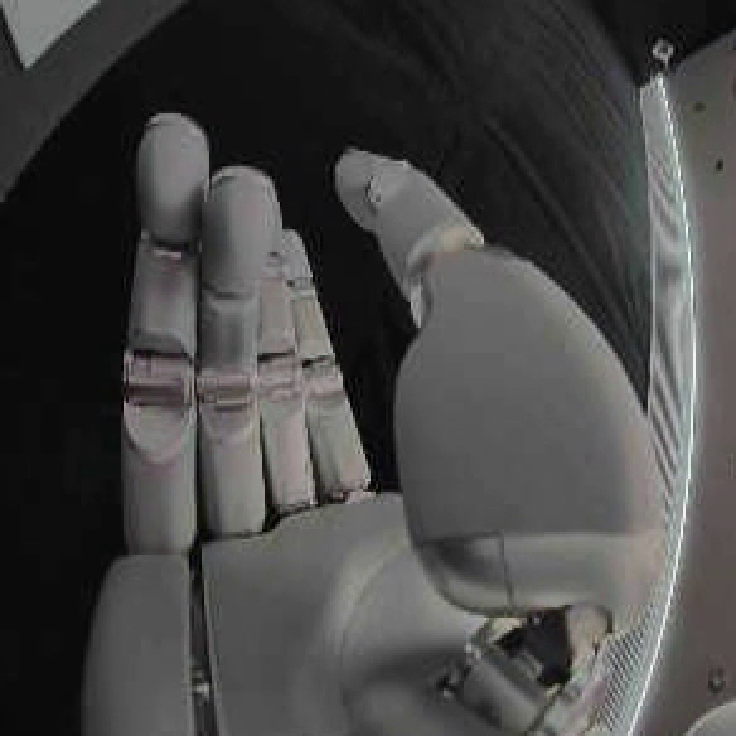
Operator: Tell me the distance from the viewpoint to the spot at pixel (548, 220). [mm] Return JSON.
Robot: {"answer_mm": 1004}
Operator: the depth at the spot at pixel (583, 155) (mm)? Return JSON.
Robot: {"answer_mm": 1192}
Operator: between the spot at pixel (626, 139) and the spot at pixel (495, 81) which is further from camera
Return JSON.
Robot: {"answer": "spot at pixel (626, 139)"}
